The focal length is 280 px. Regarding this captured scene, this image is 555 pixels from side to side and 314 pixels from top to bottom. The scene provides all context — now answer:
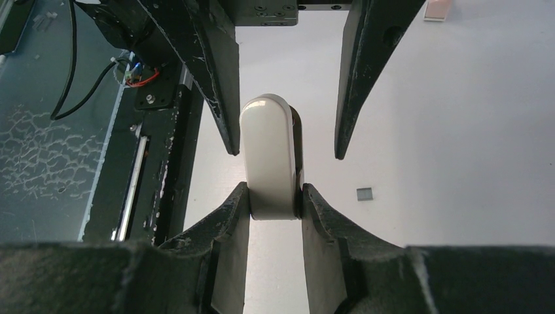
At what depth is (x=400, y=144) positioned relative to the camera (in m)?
0.33

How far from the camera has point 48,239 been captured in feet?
1.35

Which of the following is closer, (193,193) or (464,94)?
(464,94)

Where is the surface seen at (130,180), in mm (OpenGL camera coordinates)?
(-219, -34, -409)

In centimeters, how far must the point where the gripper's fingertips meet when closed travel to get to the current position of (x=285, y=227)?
19.2

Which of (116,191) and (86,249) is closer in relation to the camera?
(86,249)

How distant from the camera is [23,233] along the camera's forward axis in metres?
0.43

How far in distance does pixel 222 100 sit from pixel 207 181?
0.25 m

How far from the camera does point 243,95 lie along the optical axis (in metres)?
0.41

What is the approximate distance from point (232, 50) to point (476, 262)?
0.15 metres

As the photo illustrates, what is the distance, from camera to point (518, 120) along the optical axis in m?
0.30

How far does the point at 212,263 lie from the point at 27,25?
86.3 centimetres

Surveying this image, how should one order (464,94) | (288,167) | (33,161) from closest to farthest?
(288,167) → (464,94) → (33,161)

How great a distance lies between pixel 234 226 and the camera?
0.09m

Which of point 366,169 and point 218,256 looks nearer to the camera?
point 218,256

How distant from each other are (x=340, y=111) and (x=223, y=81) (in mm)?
63

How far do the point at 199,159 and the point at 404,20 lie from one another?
33.4 cm

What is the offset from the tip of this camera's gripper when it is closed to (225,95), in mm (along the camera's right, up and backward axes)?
(-27, 49, 3)

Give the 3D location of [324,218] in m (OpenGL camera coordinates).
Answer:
(0.015, -0.021, -0.096)

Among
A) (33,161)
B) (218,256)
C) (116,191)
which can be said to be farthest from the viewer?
(33,161)

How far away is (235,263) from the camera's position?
0.08m

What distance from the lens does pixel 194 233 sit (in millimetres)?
83

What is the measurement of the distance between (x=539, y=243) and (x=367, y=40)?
286mm

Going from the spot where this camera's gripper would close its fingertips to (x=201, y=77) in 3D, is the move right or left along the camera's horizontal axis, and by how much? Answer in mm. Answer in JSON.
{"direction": "left", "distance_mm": 35}

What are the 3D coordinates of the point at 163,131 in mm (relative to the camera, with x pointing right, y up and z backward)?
(-176, 39, -424)

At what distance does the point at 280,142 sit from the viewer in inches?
4.99

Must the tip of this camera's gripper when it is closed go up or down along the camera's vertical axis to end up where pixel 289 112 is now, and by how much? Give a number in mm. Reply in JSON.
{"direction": "up", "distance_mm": 37}
